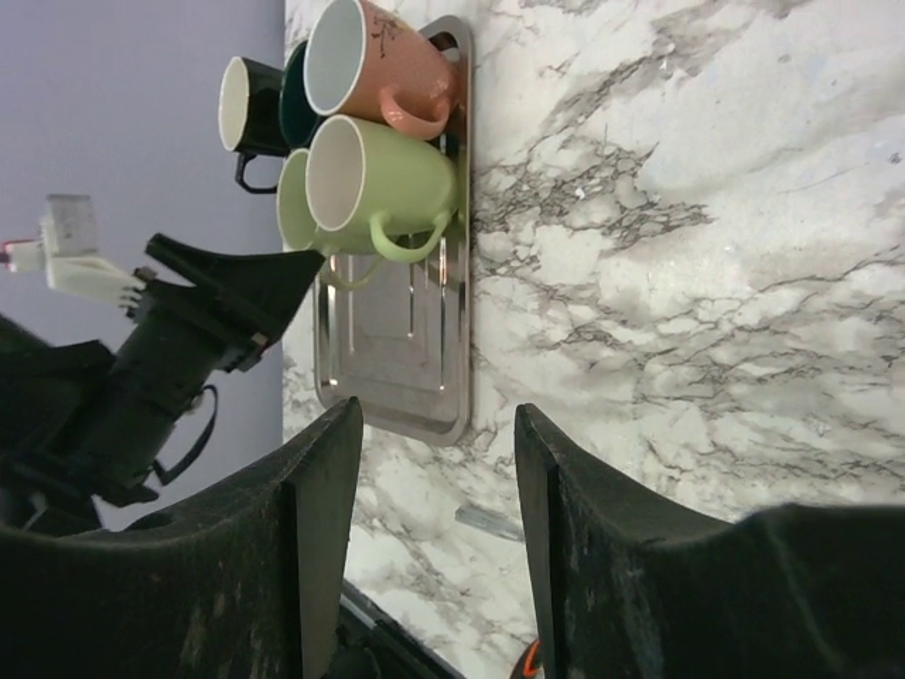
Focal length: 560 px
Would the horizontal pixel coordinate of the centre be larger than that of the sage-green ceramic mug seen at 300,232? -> yes
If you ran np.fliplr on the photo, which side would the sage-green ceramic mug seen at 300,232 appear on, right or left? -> right
